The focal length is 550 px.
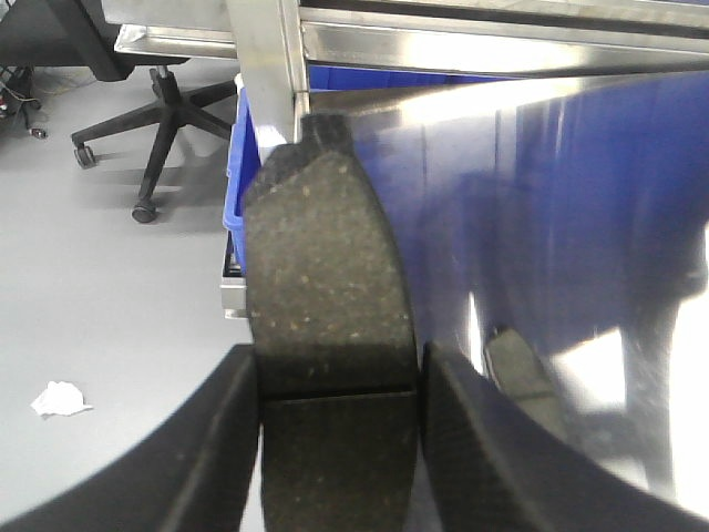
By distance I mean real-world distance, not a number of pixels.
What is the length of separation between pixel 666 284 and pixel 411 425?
34.9 centimetres

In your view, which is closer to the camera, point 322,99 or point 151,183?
point 322,99

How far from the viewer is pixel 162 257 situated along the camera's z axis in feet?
4.76

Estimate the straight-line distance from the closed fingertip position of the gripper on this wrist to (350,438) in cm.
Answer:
1.4

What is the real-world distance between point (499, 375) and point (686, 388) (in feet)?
0.38

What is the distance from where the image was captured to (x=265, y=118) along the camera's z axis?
23.49 inches

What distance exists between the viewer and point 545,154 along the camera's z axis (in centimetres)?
49.0

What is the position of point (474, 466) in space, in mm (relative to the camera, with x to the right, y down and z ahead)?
(21, 35, 87)

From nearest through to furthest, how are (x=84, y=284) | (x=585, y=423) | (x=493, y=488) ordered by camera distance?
(x=493, y=488) < (x=585, y=423) < (x=84, y=284)

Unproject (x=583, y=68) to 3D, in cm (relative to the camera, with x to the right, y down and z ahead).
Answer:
(24.8, -17.9, 56.8)

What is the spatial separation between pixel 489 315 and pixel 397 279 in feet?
0.94

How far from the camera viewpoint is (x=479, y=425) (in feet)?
0.28

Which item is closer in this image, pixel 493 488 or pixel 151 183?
pixel 493 488

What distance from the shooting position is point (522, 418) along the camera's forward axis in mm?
89

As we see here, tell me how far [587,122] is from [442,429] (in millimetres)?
484

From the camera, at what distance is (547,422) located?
0.33 m

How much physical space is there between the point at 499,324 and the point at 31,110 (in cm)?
196.5

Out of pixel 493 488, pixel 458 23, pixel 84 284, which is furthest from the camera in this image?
pixel 84 284

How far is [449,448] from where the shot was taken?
0.327 feet

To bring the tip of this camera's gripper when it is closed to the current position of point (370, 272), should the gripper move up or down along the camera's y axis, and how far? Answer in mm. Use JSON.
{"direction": "up", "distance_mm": 23}

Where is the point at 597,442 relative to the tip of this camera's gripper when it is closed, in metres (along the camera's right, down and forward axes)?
(0.151, 0.089, 0.205)

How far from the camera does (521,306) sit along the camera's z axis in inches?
15.36

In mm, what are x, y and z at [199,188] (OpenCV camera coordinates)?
(-419, -154, 1612)

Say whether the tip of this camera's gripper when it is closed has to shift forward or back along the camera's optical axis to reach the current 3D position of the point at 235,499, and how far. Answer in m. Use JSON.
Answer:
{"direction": "back", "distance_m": 0.032}

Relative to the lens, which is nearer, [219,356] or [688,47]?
[688,47]

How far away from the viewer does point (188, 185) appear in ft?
5.32

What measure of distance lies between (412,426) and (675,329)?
0.33 m
